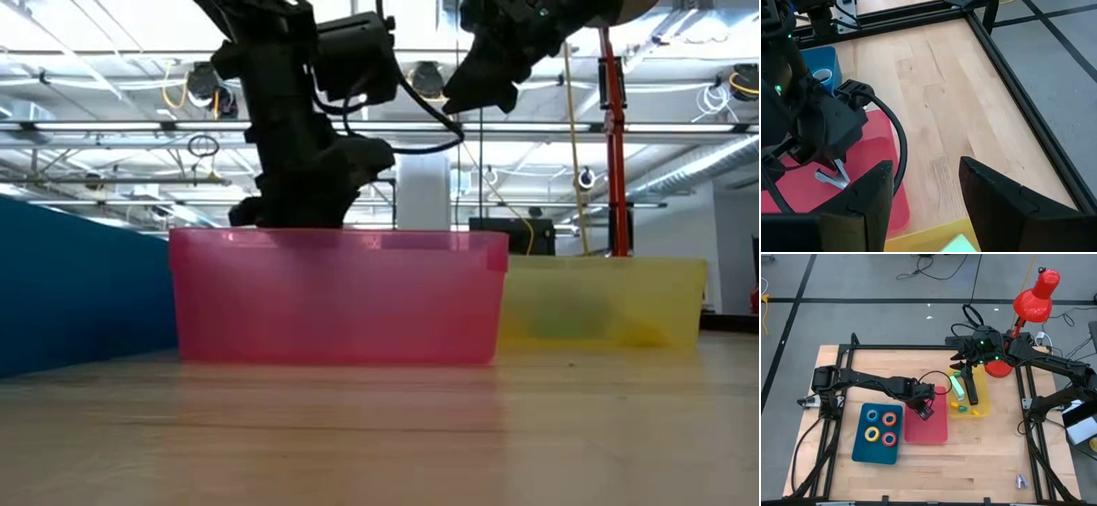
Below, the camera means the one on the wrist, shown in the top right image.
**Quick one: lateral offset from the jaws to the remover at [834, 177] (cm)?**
12.2 centimeters left

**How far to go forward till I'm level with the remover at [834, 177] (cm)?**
21.4 centimeters

